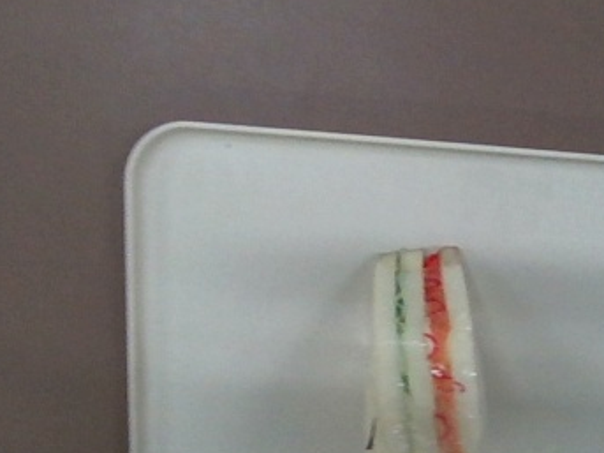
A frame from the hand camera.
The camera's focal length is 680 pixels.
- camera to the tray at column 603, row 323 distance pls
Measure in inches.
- Somewhere near 15.0 inches.
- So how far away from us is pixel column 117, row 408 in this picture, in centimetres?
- That's 41.8 centimetres.
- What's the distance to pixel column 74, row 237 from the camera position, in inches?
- Close to 16.0 inches.
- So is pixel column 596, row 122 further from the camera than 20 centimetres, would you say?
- yes
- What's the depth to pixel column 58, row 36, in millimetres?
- Its depth is about 391 millimetres.
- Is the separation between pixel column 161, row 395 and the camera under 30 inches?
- yes
